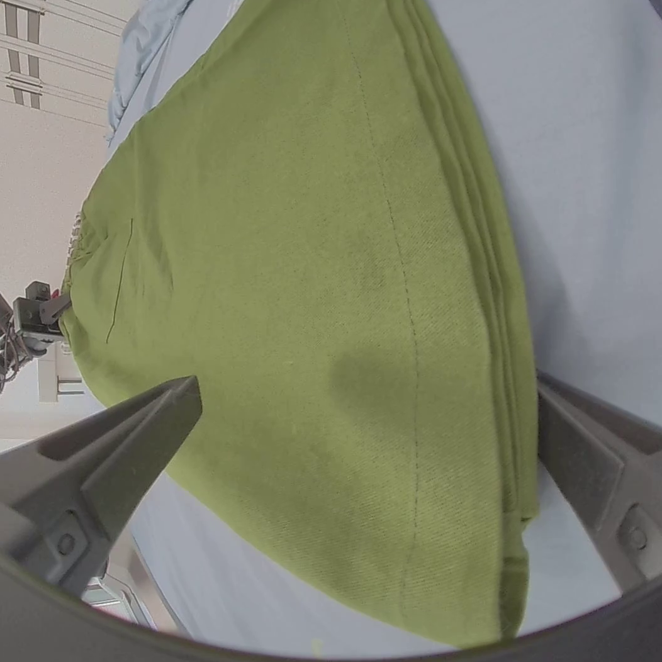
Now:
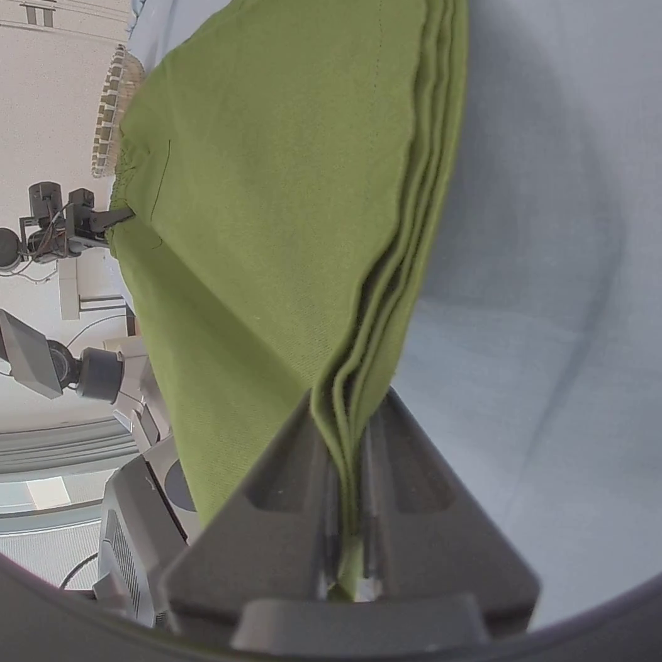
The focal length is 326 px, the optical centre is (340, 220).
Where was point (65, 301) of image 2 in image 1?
[43, 385]
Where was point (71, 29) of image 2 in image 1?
[57, 113]
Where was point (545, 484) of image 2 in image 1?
out of view
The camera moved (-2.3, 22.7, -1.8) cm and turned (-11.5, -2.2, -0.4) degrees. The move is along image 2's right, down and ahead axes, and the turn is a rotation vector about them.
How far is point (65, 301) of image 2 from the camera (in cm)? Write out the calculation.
In image 1: (43, 385)
Lens distortion: too large to triangulate
Depth by eye ≈ 249.0 cm
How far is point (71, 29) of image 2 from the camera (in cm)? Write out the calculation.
In image 1: (57, 113)
Lens distortion: too large to triangulate
Depth by eye ≈ 165.2 cm
